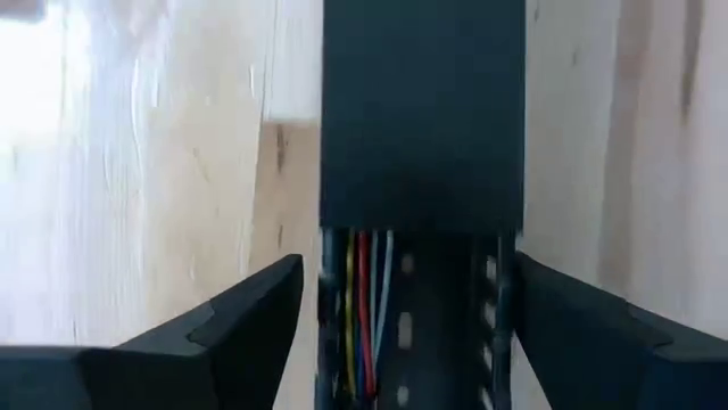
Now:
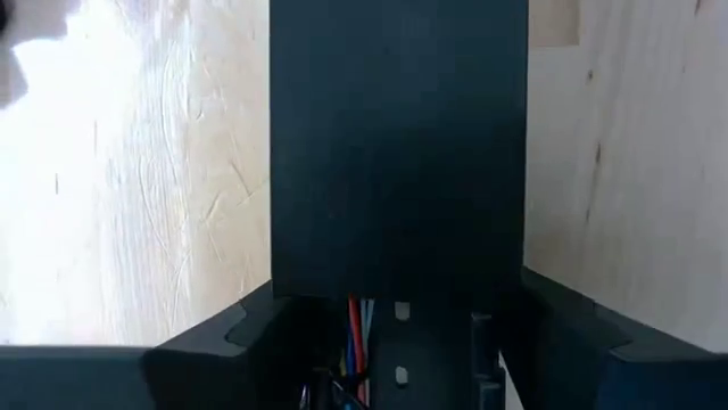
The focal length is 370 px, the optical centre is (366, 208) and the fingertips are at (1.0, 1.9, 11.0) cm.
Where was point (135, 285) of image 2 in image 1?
[89, 273]
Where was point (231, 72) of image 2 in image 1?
[202, 68]
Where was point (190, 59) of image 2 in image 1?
[162, 56]
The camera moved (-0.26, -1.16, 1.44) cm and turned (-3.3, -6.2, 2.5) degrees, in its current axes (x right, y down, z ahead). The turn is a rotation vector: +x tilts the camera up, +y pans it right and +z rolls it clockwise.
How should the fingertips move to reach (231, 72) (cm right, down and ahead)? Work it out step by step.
Same point in image 1: (202, 68)
Lens distortion: small
With the camera's turn undone = (202, 68) rotated by (3.3, 6.2, -2.5) degrees = (239, 56)
Parallax in y = 56 - 72 = -16 px
Pixels from centre = 56 - 208 = -152 px
Depth = (focal length × move down - pixels from centre × move ahead) / parallax = (370 × (-1.16) - (-152) × 1.44) / (-16) = (-429.2 - (-218.88)) / (-16) = -210.32 / (-16) = 13.1 cm
Right of the camera = (x - centre x) × depth / focal length = (231 - 366) × 13.1 / 370 = -4.8 cm
Down from the camera = (y - centre y) × depth / focal length = (72 - 208) × 13.1 / 370 = -4.8 cm
From the fingertips = (right, down, depth) - fingertips = (-4.8, -4.8, 13.1) - (1.0, 1.9, 11.0) = (-5.8, -6.7, 2.1) cm
Is that point where the fingertips would close? no
